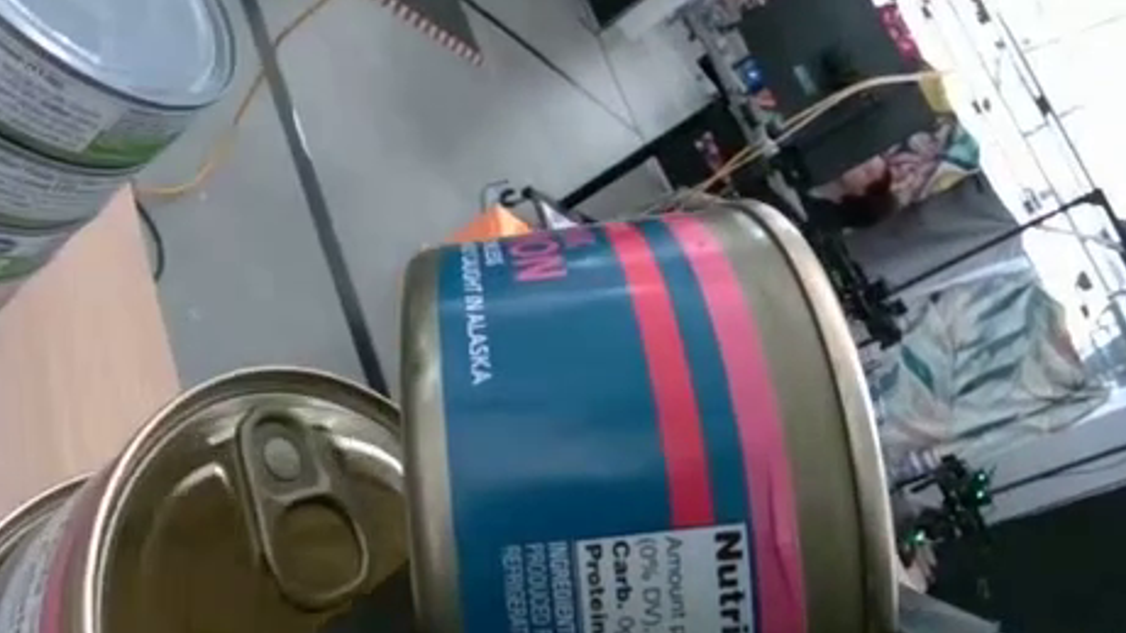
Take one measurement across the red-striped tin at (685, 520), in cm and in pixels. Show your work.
Real span: about 4.7 cm
Opposite edges: (412, 538), (890, 507)
Span in pixels = sqrt((890 - 412)^2 + (538 - 507)^2) = 479 px
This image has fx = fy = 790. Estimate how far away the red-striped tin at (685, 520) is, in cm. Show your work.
Depth = focal length * real span / span in pixels = 790 * 4.7 / 479 = 7.8 cm
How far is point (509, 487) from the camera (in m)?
0.076
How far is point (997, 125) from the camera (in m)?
3.843
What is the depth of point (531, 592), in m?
0.075
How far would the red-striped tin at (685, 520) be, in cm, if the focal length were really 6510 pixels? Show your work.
Depth = focal length * real span / span in pixels = 6510 * 4.7 / 479 = 63.9 cm
